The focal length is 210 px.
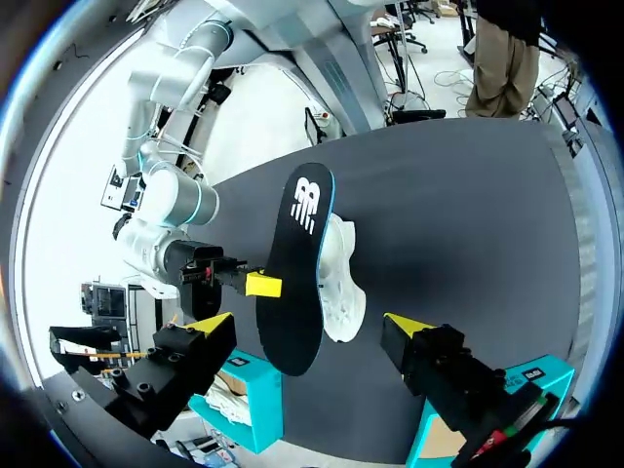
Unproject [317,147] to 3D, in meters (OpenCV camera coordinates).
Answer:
(0.022, -0.281, 0.590)

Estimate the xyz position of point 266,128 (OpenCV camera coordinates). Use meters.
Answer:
(-0.472, -1.199, 1.967)

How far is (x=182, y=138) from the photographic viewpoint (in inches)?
112.80

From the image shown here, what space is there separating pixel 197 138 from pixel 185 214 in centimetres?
349.0

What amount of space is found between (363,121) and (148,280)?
2.709 metres

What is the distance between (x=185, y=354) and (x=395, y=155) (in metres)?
0.553

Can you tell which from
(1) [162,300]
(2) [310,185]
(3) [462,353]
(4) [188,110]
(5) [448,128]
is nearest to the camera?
(3) [462,353]

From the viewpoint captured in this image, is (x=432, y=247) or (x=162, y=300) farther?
(x=162, y=300)

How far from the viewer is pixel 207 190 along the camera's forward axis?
0.402 m

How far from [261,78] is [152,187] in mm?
3176

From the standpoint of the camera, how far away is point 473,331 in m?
0.307

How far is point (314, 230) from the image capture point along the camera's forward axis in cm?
21.0

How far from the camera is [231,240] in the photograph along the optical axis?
69.7cm

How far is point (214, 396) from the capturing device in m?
0.494

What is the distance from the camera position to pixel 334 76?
1.828ft

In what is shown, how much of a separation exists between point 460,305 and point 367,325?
219 millimetres

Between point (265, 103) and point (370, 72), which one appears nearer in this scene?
point (370, 72)

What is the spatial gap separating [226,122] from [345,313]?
10.093ft

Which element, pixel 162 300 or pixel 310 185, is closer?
pixel 310 185

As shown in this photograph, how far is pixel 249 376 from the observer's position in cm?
41.9

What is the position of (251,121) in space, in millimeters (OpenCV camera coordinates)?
(-726, -1442, 2159)

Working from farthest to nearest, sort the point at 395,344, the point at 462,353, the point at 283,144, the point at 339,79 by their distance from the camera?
1. the point at 283,144
2. the point at 339,79
3. the point at 395,344
4. the point at 462,353

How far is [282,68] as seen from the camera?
0.577m
